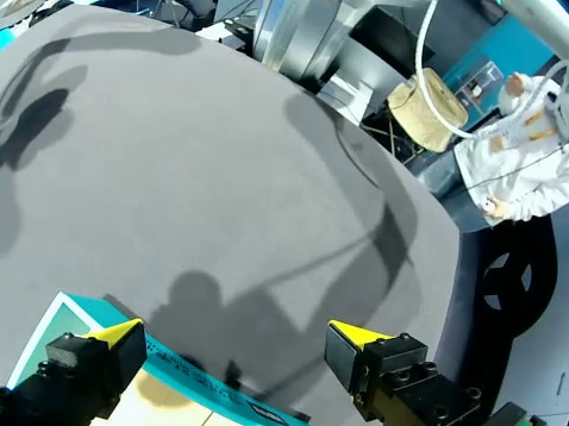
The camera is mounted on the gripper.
depth offset the spot at pixel <232, 255> relative to the spot at pixel <179, 373>:
173mm
how much farther the spot at pixel <408, 124> is than the spot at pixel <244, 269>:
1179mm
the spot at pixel <113, 60> distance from the spot at pixel <244, 269>:
579mm
camera range to the spot at pixel <123, 219>:
320mm
nearest pick (the spot at pixel <113, 60>, the spot at pixel <125, 187>):
the spot at pixel <125, 187>
d(the spot at pixel <232, 255>, the spot at pixel <179, 373>):
197mm
the spot at pixel <123, 219> → the spot at pixel <408, 124> length:
1778mm
